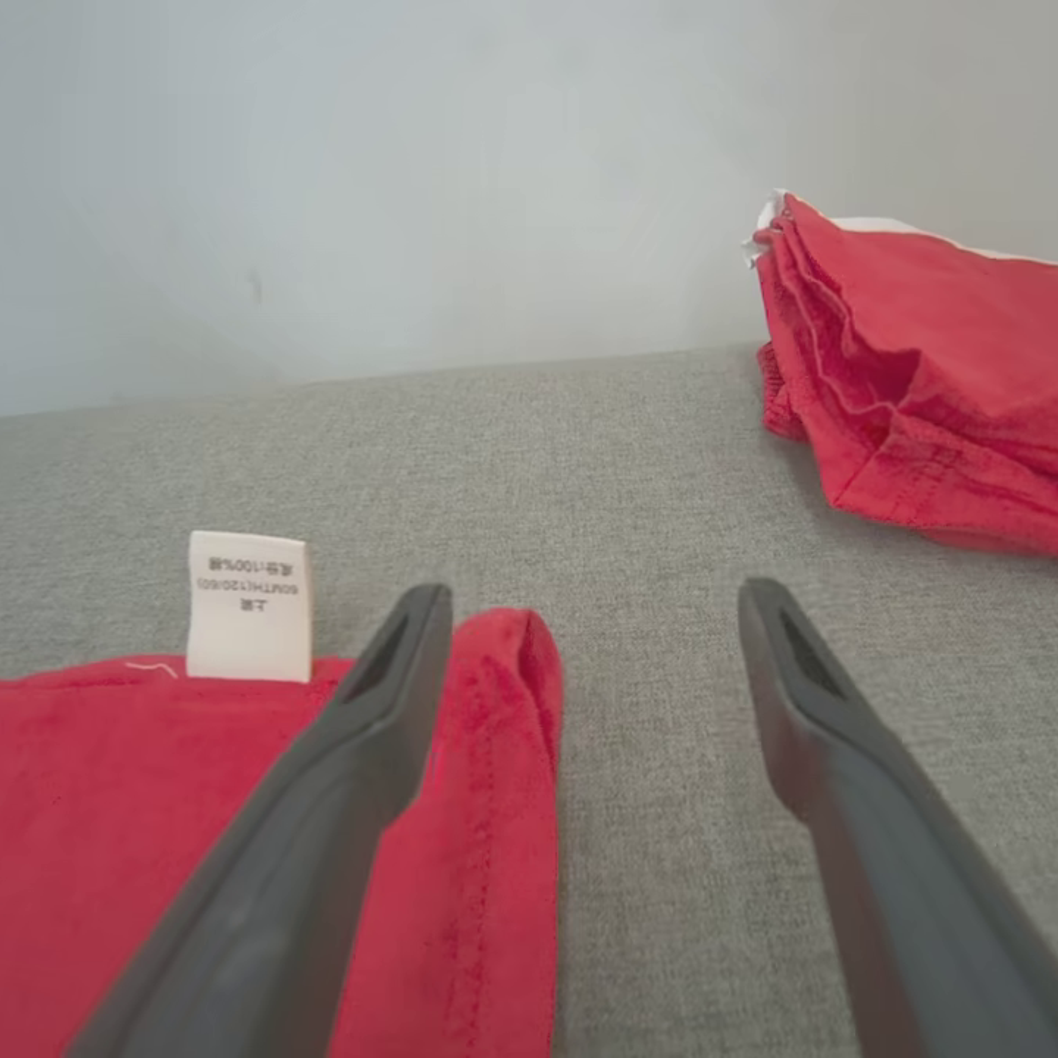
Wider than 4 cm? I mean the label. no
